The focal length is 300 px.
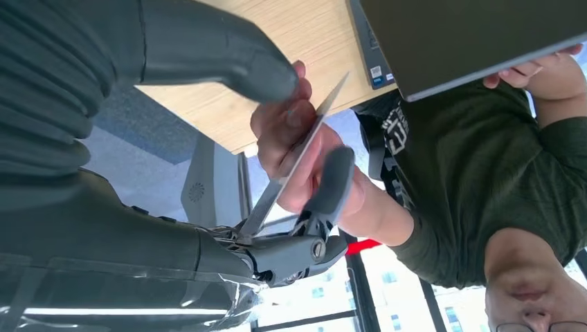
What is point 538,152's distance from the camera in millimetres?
556

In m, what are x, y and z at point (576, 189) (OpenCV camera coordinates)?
(0.511, 0.035, 0.530)

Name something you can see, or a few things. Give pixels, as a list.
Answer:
- laptop [471, 34]
- thin card [297, 156]

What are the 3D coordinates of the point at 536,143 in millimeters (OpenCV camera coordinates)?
(463, -50, 560)

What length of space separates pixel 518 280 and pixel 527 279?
0.013 meters

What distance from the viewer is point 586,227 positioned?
52.8 cm

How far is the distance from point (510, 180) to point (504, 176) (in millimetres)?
13

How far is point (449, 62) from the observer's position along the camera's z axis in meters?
0.162

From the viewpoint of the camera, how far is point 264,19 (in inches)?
14.54

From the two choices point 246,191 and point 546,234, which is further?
point 246,191

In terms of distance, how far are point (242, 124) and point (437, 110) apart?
426 millimetres

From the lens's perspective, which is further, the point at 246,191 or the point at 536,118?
the point at 246,191

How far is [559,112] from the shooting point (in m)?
0.524

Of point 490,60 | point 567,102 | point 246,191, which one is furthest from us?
point 246,191

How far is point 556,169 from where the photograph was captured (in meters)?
0.543

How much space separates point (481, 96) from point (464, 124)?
68mm

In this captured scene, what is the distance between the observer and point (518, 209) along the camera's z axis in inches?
21.74

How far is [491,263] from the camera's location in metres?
0.544
